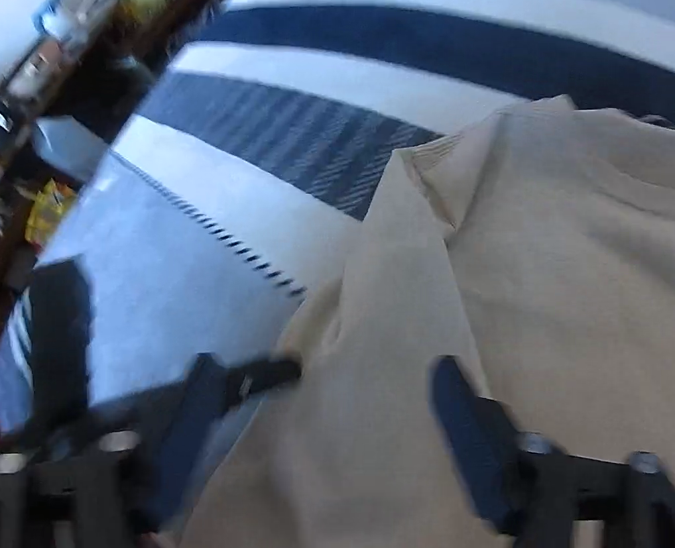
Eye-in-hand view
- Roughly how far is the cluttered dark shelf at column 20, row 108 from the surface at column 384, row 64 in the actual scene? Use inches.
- 47.4 inches.
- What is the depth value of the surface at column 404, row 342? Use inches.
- 8.4 inches.
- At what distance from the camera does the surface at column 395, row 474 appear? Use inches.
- 7.5 inches.
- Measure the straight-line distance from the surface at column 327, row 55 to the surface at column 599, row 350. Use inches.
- 14.2 inches.
